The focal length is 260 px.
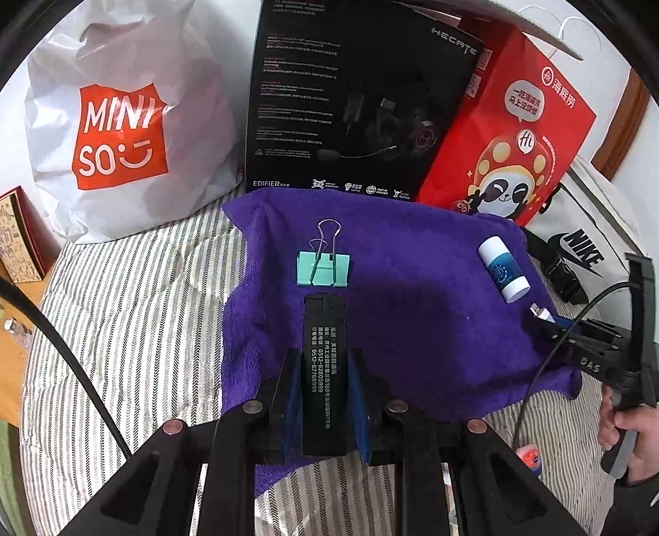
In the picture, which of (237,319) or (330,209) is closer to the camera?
(237,319)

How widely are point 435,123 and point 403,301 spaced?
0.628 ft

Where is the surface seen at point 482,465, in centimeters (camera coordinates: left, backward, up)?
(-3.9, -4.4, -4.8)

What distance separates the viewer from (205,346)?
0.17 meters

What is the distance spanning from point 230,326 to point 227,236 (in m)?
0.13

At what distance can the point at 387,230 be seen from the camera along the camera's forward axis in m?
0.27

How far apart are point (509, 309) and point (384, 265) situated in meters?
0.16

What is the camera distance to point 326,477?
0.428 feet

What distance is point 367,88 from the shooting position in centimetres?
20.2

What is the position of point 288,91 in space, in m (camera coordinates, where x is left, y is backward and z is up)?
(0.035, -0.196, 0.159)

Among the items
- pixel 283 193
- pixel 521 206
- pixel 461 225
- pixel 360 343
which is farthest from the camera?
pixel 521 206

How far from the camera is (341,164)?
0.881 feet

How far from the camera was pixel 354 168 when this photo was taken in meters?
0.27

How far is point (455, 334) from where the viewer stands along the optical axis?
215mm

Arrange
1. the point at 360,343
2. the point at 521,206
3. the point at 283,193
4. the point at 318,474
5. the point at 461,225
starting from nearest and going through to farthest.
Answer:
the point at 318,474 → the point at 360,343 → the point at 283,193 → the point at 461,225 → the point at 521,206

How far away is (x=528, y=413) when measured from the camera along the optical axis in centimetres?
17.9

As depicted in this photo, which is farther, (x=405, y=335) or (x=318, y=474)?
(x=405, y=335)

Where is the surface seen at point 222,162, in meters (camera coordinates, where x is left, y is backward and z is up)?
(0.106, -0.235, 0.108)

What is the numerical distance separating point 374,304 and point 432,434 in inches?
6.29

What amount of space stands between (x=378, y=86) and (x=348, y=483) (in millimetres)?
321

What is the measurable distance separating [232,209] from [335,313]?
0.476ft

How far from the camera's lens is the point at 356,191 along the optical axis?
0.30m

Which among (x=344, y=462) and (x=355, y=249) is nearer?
(x=344, y=462)
